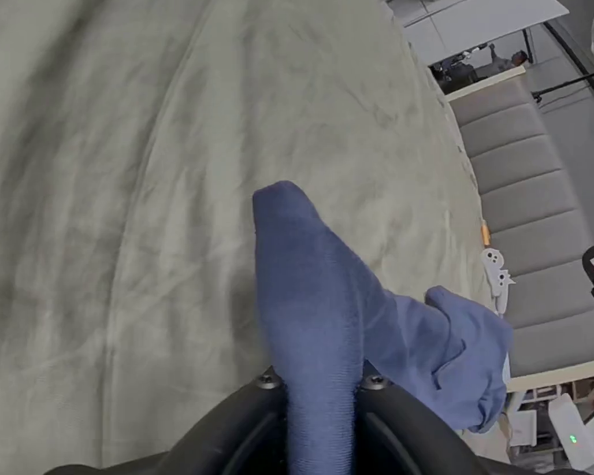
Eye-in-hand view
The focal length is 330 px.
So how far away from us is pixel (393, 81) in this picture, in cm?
Somewhere near 49.3 cm.
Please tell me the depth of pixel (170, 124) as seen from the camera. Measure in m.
Around 0.128 m.
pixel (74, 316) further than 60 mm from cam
yes
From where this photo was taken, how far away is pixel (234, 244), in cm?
Looks like 14.3 cm.
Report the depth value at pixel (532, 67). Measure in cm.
The depth is 594.6 cm.
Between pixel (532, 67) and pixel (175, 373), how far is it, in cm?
Looks like 923.4 cm.
